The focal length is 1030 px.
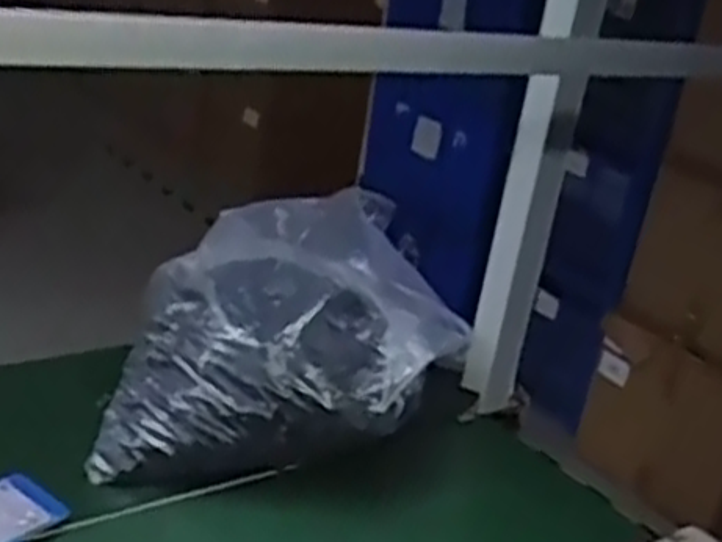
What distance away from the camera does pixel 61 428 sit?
1.01 m

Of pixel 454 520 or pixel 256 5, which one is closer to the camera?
pixel 454 520

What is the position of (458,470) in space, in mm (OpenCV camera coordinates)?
(108, 222, 1141)

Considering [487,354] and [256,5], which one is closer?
[487,354]

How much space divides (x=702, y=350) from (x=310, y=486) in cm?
151.4

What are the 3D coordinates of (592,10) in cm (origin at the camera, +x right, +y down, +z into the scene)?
(21.6, -24.3, 95.5)

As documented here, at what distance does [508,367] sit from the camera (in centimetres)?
114.1

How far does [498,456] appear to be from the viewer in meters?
1.19

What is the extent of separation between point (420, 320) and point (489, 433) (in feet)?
0.64

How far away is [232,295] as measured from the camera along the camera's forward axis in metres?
1.02

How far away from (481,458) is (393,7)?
5.497 ft

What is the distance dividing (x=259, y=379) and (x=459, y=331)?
0.26 meters

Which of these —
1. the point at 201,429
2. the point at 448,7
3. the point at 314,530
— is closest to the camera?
the point at 201,429

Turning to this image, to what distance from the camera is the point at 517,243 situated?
3.524ft

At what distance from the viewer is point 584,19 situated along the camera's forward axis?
970 mm

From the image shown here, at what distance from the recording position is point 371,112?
2525 mm

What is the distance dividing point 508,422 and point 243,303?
1.236ft

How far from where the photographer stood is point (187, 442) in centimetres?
92.8

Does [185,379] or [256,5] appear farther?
[256,5]

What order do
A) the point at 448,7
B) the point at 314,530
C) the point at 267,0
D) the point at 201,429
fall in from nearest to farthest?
the point at 201,429 < the point at 314,530 < the point at 448,7 < the point at 267,0

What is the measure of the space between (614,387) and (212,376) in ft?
4.88

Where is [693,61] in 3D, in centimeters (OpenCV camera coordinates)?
(22.0, -13.8, 67.4)

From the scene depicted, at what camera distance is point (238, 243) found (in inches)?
44.16
